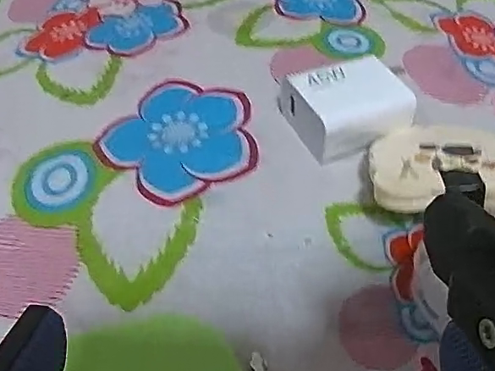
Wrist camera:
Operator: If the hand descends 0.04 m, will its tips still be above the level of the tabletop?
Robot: Yes.
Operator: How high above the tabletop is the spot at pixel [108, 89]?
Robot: 0.000 m.
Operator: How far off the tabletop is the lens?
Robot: 0.184 m.
